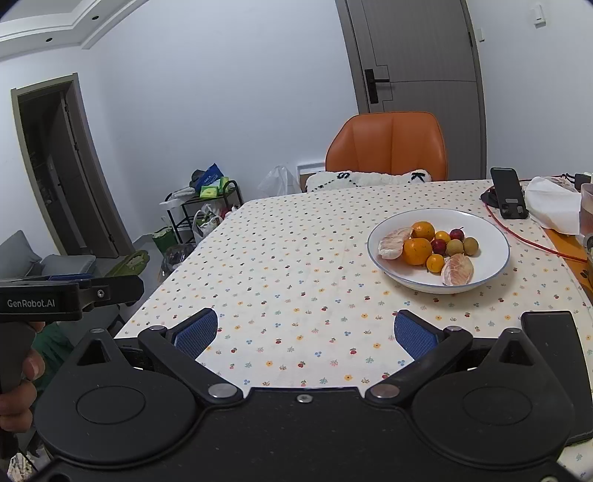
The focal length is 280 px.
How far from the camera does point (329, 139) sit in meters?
1.802

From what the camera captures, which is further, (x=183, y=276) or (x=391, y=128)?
(x=391, y=128)

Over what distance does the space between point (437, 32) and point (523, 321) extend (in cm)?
185.4

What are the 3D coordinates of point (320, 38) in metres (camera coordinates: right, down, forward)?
(0.099, -1.348, 1.432)

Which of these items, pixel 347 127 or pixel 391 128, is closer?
pixel 391 128

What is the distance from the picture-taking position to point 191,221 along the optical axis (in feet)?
7.627

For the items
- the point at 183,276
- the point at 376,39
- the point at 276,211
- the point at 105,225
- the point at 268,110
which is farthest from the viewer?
the point at 105,225

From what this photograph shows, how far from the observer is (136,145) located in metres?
2.099

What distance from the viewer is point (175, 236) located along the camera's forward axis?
2201mm

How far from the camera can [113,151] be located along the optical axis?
2175 millimetres

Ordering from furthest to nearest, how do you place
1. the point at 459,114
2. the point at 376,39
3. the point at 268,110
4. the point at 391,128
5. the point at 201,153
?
1. the point at 201,153
2. the point at 268,110
3. the point at 459,114
4. the point at 376,39
5. the point at 391,128

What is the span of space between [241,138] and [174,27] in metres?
1.157

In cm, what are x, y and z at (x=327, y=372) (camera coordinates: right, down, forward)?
(2.3, 12.8, 25.8)

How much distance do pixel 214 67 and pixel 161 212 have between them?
1456mm

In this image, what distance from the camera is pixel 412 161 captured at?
0.881 metres

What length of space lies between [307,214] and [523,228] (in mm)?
450

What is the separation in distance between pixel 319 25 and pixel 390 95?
0.669 meters

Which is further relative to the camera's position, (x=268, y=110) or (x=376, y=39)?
(x=268, y=110)

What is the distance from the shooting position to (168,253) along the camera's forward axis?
1.965 meters

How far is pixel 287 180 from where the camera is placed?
1784 millimetres

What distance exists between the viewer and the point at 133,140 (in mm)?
2074

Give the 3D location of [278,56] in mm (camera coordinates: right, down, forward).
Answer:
(-175, -1274, 1548)

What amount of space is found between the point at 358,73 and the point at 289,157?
775 mm
